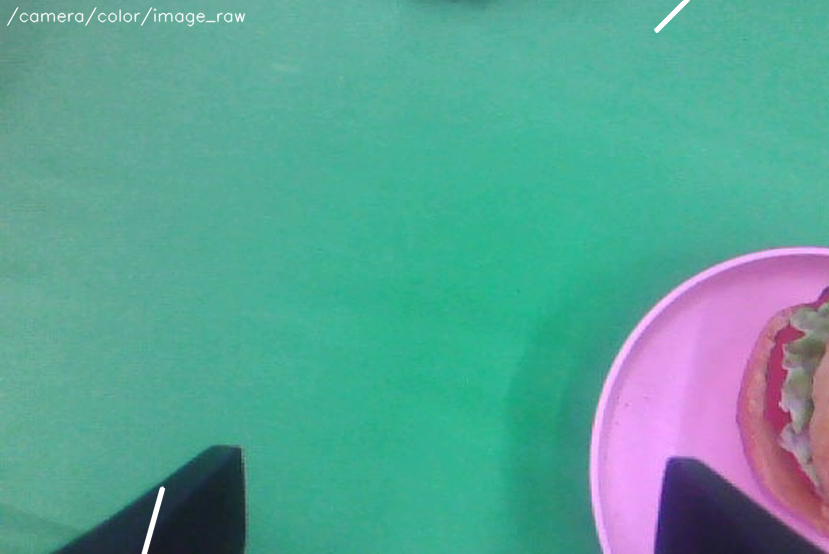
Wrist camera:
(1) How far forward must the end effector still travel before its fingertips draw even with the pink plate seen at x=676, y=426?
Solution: 17.1 cm
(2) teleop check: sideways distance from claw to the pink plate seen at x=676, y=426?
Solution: 9.7 cm to the right
